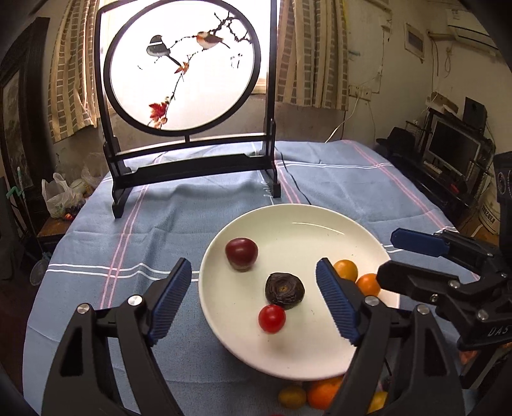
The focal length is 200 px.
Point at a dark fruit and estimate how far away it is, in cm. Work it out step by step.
Pixel: (240, 250)
Opposite edges: (235, 238), (249, 267)
Apparent span = √((249 − 235)² + (267 − 238)²) = 32 px
Real span ≈ 4.0 cm
Distance = focal length × real span / apparent span = 200 × 4.0 / 32 = 25.0 cm
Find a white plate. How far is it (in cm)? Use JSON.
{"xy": [292, 236], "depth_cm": 29.8}
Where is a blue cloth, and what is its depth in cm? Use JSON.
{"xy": [169, 221], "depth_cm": 32.1}
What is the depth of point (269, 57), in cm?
28.6
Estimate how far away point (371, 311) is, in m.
0.07
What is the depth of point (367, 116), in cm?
103.9
